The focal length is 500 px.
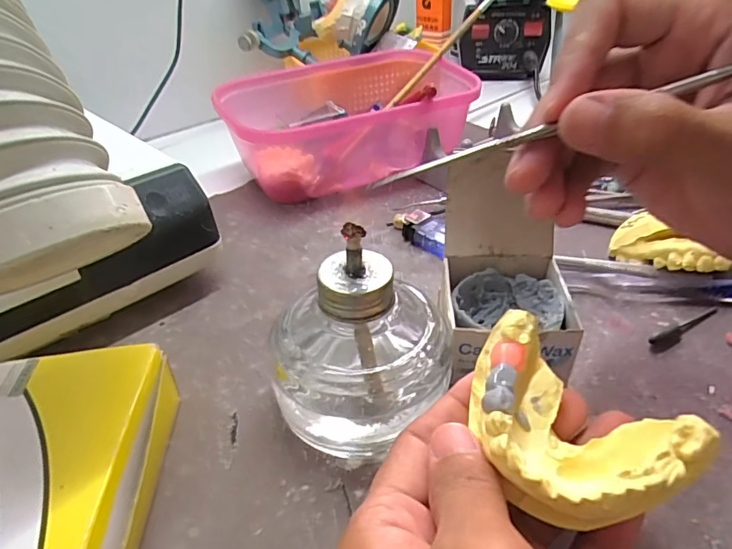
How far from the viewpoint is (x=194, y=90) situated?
594mm

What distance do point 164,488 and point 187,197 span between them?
5.63 inches

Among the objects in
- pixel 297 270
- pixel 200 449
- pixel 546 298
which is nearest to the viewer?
pixel 200 449

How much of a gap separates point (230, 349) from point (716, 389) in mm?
225

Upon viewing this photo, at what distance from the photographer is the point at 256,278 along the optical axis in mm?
297

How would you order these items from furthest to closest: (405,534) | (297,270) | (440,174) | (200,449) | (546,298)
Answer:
(440,174)
(297,270)
(546,298)
(200,449)
(405,534)

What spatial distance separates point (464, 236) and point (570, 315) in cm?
6.2

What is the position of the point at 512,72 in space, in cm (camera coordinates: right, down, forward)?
(17.7, -24.4, 60.3)

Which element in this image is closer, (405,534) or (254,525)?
(405,534)

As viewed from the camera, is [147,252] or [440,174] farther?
[440,174]

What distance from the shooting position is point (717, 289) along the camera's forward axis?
0.264 m

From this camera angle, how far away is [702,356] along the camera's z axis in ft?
0.776

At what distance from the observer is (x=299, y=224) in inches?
13.61

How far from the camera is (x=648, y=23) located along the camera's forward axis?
16.3 cm

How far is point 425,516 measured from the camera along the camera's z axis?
5.53 inches

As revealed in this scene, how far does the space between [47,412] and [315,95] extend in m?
0.327

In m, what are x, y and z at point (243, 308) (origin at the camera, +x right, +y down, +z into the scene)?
(-0.068, 0.019, 0.275)

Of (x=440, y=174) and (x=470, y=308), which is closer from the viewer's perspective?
(x=470, y=308)

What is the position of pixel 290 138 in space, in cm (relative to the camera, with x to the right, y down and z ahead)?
(-4.9, -8.9, 32.6)

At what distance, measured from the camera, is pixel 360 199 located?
0.376 m

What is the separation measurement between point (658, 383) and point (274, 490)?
17.3 cm

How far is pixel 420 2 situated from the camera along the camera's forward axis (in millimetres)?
582

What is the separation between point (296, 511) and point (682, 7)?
0.712 ft
